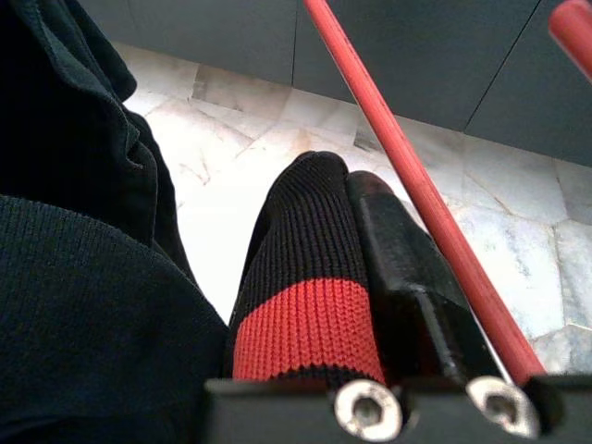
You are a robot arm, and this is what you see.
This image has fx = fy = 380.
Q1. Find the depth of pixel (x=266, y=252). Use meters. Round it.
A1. 0.06 m.

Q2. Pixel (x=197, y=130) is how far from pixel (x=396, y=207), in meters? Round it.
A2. 1.08 m.

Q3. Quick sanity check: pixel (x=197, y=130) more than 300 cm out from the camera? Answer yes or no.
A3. No.

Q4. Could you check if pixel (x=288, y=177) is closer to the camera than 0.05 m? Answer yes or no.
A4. No.

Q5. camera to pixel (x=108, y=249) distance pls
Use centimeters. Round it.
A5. 8 cm.

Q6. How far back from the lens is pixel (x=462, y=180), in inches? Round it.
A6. 38 in.

